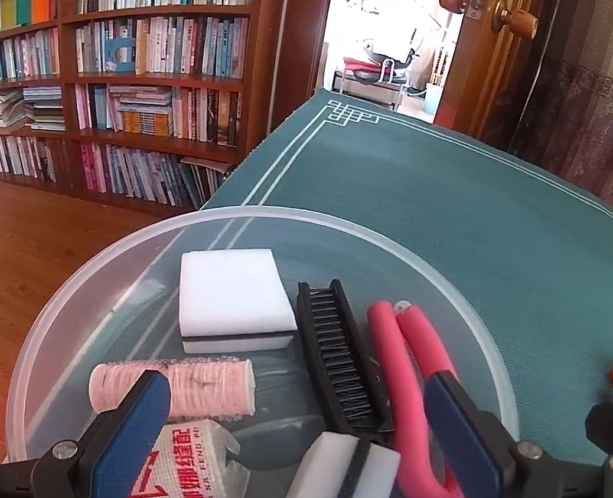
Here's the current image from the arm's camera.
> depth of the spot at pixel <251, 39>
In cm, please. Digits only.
92.4
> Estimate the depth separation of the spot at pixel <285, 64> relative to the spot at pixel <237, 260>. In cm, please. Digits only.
97.0
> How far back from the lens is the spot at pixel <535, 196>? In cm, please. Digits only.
38.2
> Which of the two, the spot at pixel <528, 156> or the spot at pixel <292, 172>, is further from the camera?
spot at pixel <528, 156>
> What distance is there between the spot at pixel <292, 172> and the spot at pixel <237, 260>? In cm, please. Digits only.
15.4
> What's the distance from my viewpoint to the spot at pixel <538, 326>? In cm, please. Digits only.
22.3
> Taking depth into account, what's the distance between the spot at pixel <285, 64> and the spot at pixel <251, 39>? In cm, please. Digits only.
25.1
